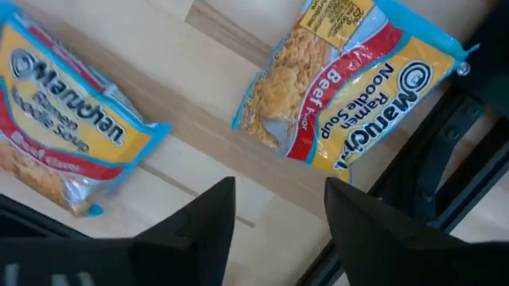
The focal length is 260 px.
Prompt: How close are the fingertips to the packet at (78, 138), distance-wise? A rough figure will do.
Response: 7in

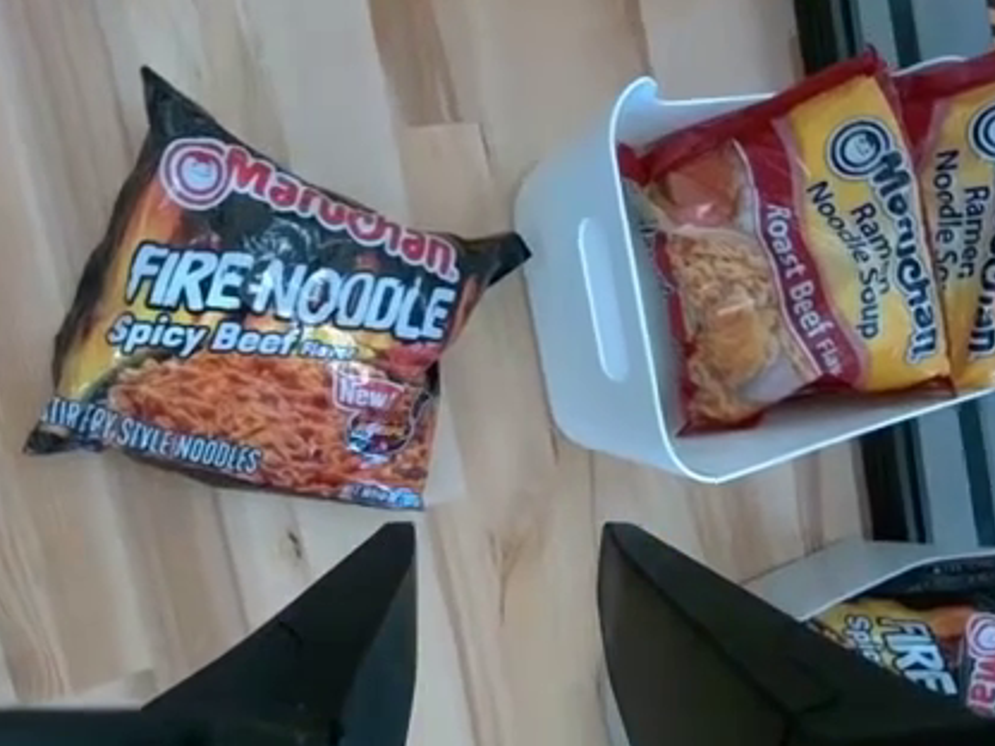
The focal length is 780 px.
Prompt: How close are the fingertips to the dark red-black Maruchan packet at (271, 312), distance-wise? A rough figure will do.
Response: 6in

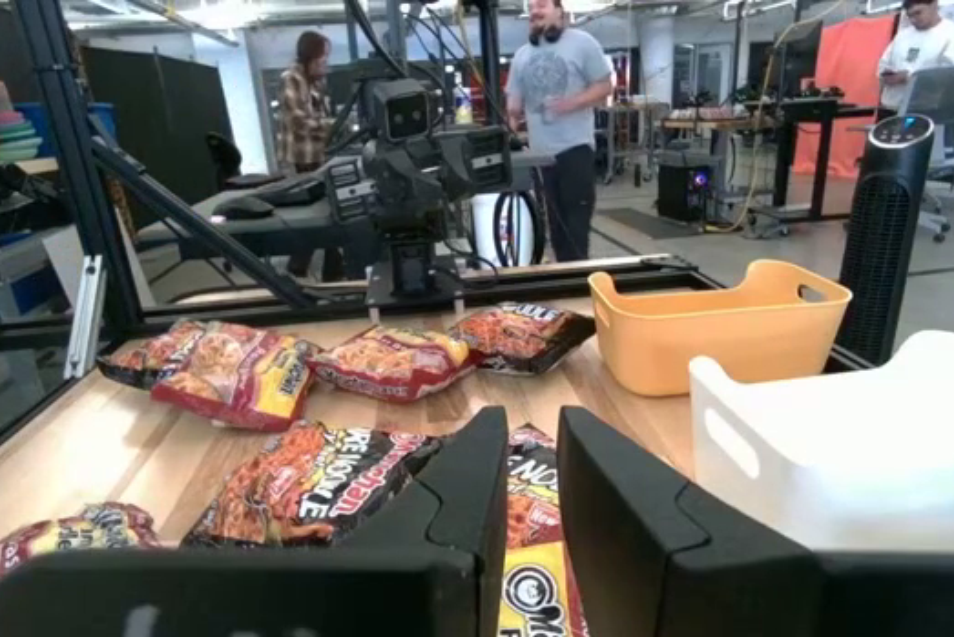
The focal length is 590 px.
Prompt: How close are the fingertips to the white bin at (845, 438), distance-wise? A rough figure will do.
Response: 15in

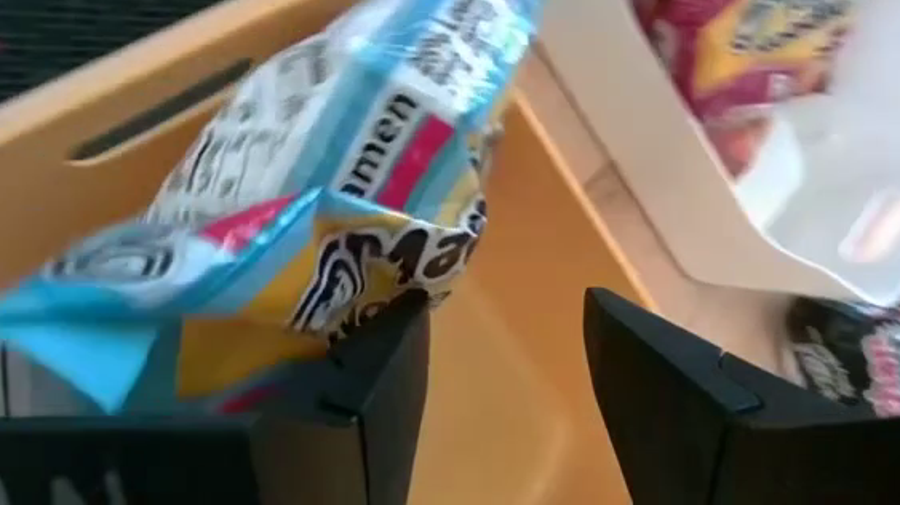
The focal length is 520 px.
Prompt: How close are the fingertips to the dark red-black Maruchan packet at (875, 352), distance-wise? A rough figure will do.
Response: 9in

